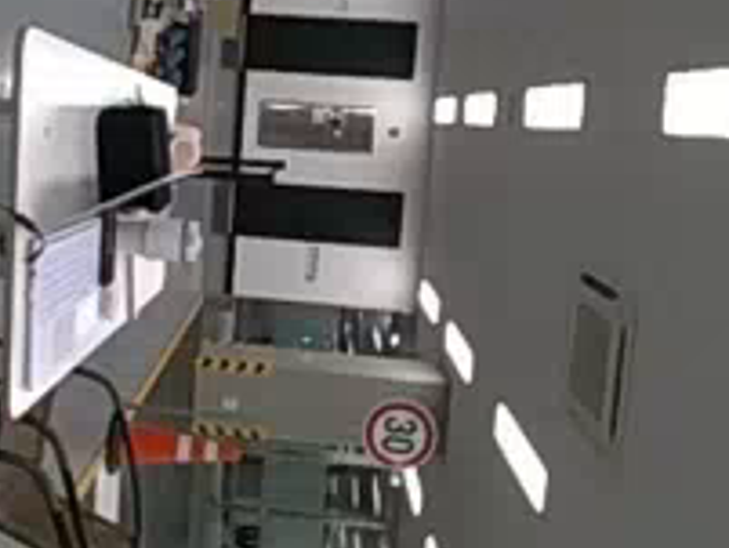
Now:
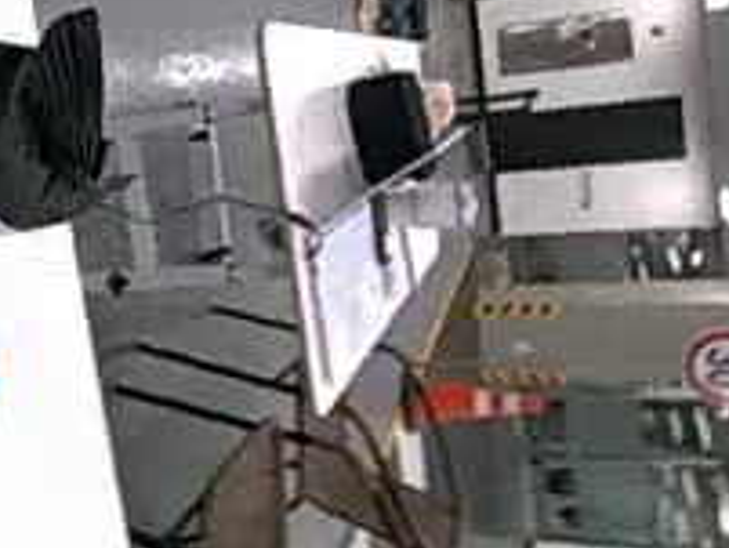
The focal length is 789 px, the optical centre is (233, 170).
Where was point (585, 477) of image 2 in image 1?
[269, 533]
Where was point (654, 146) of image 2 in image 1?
[375, 234]
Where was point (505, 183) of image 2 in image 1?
[243, 246]
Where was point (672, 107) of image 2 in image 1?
[395, 201]
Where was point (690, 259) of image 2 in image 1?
[390, 340]
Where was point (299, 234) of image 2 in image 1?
[22, 236]
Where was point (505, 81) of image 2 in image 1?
[259, 150]
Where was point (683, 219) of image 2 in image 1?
[389, 303]
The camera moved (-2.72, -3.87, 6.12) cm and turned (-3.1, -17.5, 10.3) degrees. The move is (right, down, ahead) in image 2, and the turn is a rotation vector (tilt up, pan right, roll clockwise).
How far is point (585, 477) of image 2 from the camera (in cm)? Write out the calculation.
Same point in image 1: (269, 533)
Lens distortion: small
Corrected for the turn = (269, 533) rotated by (3.1, 17.5, -10.3) degrees = (583, 472)
Disparity in y = 472 - 477 = -5 px, too small to triangulate
Depth by eye ≈ 848.8 cm
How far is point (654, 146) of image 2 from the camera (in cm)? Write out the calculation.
Same point in image 1: (375, 234)
Lens distortion: small
Corrected for the turn = (375, 234) rotated by (3.1, 17.5, -10.3) degrees = (652, 143)
Disparity in y = 143 - 146 = -3 px, too small to triangulate
Depth by eye ≈ 797.4 cm
